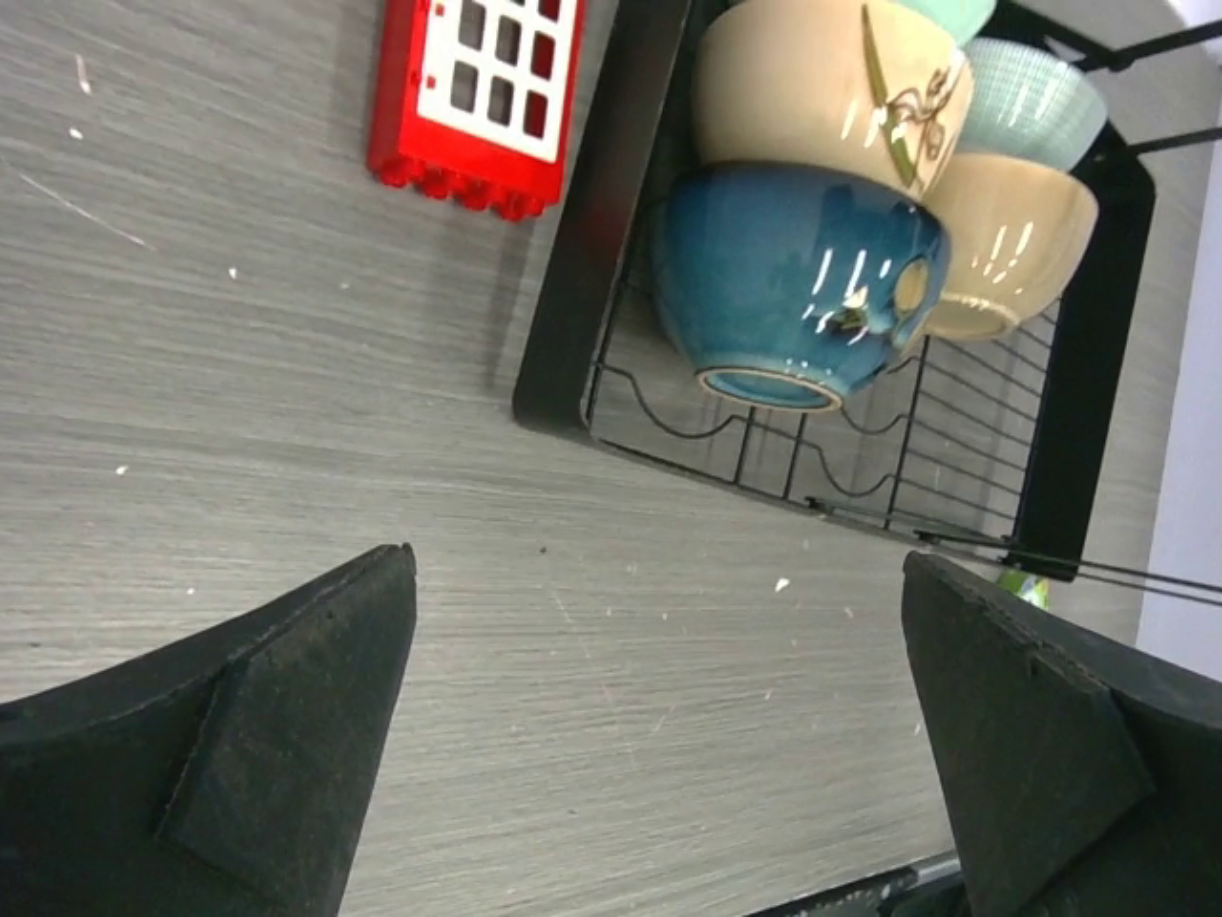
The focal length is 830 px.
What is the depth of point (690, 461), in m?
0.41
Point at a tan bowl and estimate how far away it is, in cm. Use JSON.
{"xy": [829, 77], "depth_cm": 28.9}
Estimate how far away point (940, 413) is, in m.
0.52
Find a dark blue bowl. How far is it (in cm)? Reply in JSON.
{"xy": [802, 258], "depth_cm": 28.2}
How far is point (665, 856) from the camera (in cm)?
42.4
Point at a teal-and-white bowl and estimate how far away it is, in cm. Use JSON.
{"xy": [1037, 113], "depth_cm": 38.6}
